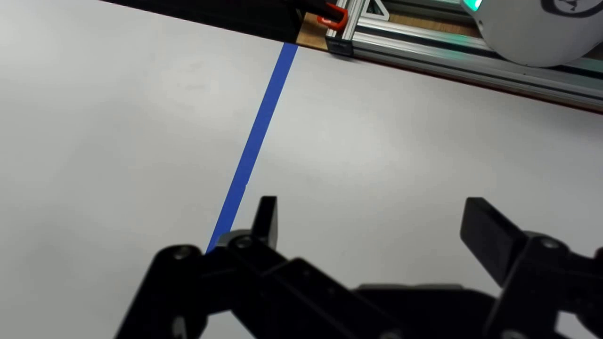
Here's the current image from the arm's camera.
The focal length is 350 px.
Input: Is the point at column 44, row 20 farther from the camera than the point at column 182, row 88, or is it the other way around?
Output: the point at column 44, row 20
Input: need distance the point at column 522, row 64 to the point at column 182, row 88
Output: 0.480 metres
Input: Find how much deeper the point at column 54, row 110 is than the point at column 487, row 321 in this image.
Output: 0.526 metres
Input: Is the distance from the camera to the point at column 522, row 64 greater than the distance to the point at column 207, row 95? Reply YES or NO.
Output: NO
